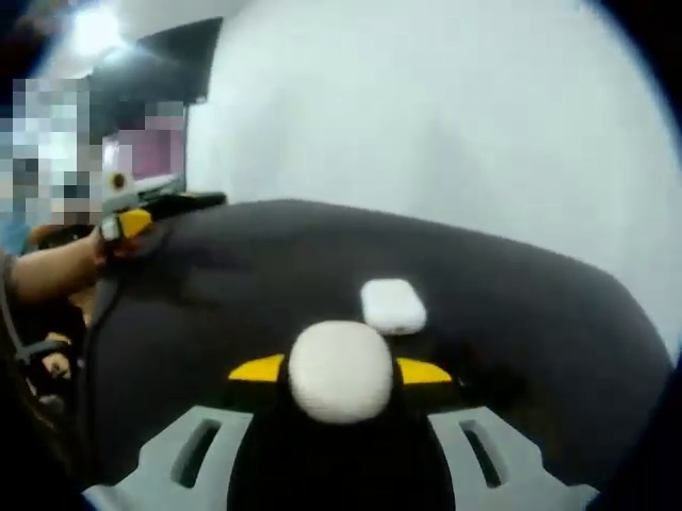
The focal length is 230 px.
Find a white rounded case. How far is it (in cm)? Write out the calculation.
Pixel: (393, 306)
Edges: (362, 307), (424, 307)
Size in the image = 424 - 362 = 62 px
True size ~ 4.5 cm
Distance from the camera = focal length * true size / size in the image = 230 * 4.5 / 62 = 16.7 cm
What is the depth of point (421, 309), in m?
0.150
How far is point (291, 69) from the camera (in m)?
0.692
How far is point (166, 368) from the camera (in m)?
0.094
